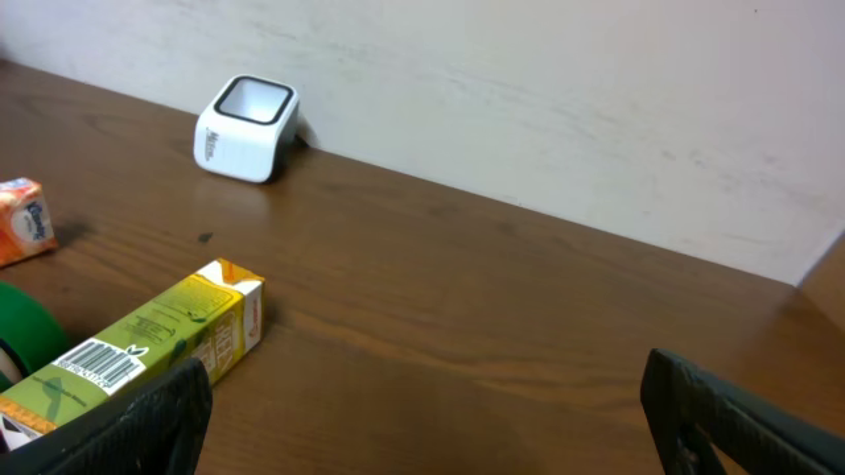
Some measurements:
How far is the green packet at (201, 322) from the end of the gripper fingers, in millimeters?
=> Something like 181 mm.
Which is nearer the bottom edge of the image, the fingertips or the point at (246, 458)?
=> The point at (246, 458) is nearer the bottom of the image than the fingertips.
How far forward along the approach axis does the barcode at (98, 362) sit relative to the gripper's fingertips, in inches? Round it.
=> 3 in from the fingertips.
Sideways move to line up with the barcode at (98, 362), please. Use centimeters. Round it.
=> Roughly 15 cm left.
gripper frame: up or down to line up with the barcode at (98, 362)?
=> Move the gripper down.
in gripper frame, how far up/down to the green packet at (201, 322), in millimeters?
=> It's 68 mm down.
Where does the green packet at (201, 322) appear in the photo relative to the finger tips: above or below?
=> The green packet at (201, 322) appears above the finger tips in the photo.
